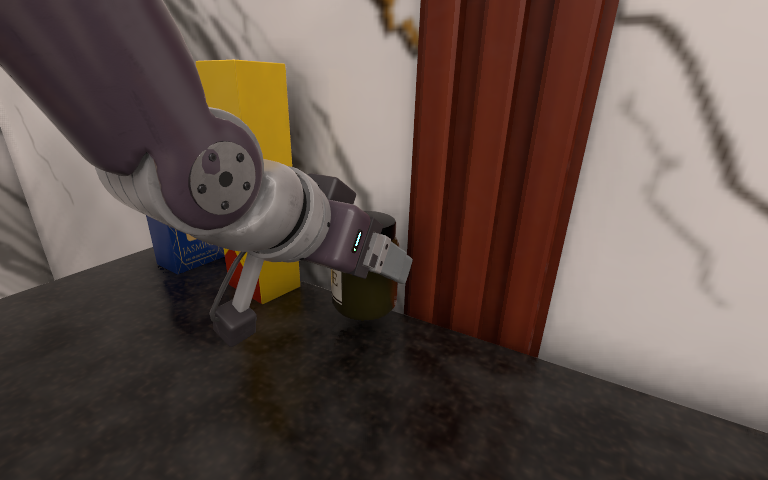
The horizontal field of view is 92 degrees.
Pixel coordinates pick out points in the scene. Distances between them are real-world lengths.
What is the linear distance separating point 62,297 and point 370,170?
0.410 metres

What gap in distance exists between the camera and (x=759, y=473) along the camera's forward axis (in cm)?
26.7

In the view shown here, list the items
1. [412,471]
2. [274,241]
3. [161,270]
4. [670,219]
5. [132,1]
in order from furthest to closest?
1. [161,270]
2. [670,219]
3. [412,471]
4. [274,241]
5. [132,1]

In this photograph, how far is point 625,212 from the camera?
319mm

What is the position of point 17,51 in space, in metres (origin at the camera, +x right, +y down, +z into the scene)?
(-0.124, -0.064, 0.126)

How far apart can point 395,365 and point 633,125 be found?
29.2 centimetres

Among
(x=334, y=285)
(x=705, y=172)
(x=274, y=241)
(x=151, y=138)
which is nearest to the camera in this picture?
(x=151, y=138)

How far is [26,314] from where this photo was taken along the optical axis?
0.423 meters

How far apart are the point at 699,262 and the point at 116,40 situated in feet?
1.329

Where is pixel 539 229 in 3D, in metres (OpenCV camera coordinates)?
(0.142, -0.010, 0.339)

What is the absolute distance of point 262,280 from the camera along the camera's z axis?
44.3cm

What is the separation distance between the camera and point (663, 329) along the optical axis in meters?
0.334

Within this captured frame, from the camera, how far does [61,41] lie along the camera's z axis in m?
0.126

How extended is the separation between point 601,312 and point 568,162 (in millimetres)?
150

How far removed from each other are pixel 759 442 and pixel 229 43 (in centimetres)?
66.1

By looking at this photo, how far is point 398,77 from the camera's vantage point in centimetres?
37.8

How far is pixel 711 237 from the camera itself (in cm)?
29.6

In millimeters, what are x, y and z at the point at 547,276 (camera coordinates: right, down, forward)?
(161, 36, 365)

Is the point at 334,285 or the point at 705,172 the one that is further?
the point at 334,285

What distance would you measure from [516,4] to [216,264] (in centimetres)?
49.0

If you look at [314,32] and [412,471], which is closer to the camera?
[412,471]

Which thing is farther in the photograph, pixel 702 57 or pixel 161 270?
pixel 161 270

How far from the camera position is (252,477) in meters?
0.255
